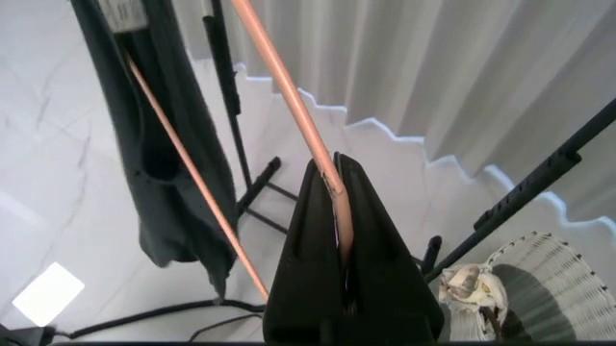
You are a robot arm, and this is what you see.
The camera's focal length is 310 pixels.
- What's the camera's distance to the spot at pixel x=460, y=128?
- Around 122.8 centimeters.
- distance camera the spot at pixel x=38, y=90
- Around 159.7 centimeters.
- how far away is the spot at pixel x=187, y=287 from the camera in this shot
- Close to 106.2 centimeters.
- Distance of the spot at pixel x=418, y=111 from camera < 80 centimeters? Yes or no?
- No
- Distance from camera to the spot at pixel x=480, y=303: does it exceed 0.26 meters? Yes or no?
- Yes
